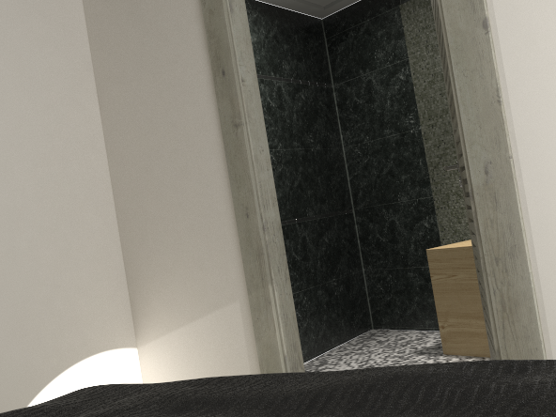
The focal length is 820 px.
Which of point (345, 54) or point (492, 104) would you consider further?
point (345, 54)

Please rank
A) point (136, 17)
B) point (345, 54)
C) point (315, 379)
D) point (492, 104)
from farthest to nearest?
point (345, 54)
point (136, 17)
point (492, 104)
point (315, 379)

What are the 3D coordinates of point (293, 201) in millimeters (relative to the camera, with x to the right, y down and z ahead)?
(124, -56, 6390)

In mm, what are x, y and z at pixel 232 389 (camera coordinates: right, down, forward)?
(-90, 362, 1663)

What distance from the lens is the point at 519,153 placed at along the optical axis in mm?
3080

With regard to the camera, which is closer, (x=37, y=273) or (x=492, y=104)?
(x=492, y=104)

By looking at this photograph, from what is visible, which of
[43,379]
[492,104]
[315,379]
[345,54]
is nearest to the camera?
[315,379]

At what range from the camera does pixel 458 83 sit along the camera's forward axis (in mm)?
3201

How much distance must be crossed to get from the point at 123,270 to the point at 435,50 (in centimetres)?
298

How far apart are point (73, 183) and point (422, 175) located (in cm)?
301

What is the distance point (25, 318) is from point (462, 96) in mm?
2327

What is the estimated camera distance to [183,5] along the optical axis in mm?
4173

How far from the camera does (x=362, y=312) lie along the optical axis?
7.14m

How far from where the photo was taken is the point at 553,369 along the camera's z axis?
4.59 ft

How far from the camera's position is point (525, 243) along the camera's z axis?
3.09m

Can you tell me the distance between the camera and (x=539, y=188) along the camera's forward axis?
3053 mm

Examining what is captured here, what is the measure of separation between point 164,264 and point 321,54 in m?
3.34

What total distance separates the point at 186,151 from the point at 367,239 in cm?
320

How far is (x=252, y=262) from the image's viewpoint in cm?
402

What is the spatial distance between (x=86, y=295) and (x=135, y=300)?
0.32m

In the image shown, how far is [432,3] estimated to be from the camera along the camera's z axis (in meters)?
4.20

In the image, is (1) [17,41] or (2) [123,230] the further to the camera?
(2) [123,230]

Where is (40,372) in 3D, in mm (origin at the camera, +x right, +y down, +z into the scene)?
(-1141, 790, 4075)
